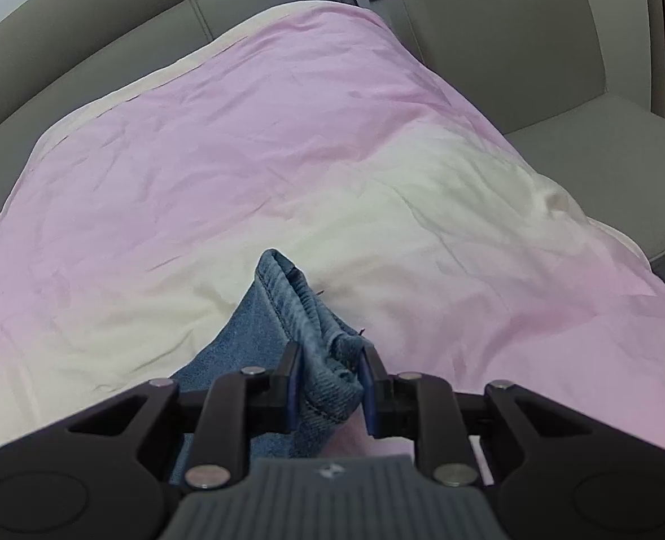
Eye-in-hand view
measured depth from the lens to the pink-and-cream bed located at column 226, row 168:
47 cm
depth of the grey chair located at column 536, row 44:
64 cm
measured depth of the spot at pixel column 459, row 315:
26 cm
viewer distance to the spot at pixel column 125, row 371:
34 cm
